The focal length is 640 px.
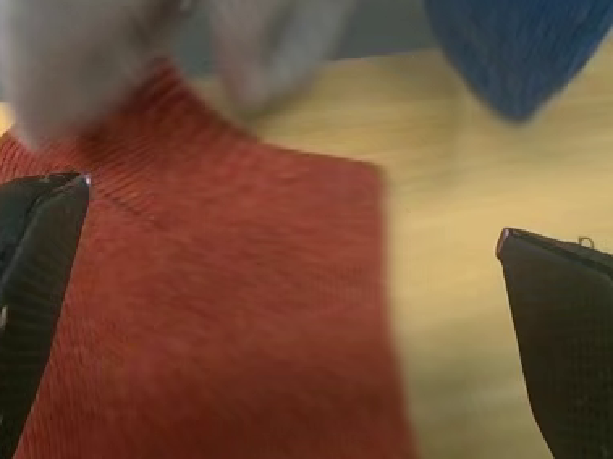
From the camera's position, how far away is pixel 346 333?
0.484 ft

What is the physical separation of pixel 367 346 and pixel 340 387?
11 mm

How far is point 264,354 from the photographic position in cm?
14.2

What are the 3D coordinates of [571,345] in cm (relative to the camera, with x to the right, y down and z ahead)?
(3.5, 1.5, 8.9)

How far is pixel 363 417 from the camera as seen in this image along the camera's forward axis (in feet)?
0.456

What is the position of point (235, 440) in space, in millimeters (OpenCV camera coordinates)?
(-15, 43, 133)

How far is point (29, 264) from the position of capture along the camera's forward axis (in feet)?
0.239

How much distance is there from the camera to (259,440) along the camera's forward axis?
0.438 feet

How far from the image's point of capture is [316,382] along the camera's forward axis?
0.462ft

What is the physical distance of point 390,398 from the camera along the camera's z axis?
14.2 centimetres

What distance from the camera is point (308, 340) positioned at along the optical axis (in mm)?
146

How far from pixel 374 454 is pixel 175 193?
0.250ft

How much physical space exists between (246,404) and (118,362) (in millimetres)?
28

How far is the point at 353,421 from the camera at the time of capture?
0.454 feet

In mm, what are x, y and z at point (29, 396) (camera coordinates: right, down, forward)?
(-34, 21, 77)
